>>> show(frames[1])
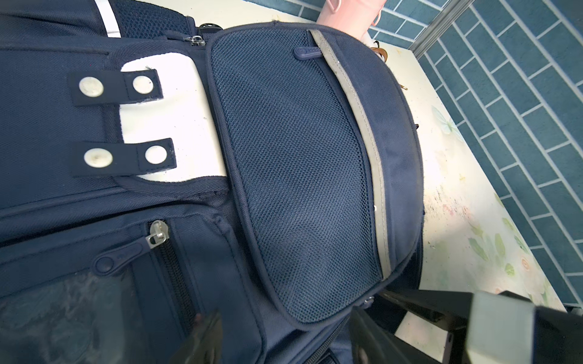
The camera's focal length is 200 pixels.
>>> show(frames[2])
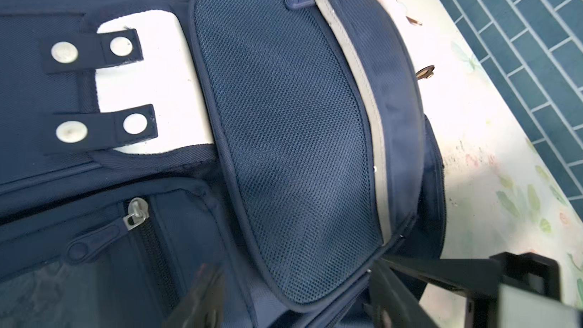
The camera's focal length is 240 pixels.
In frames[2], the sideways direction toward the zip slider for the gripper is left.
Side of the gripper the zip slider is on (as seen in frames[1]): left
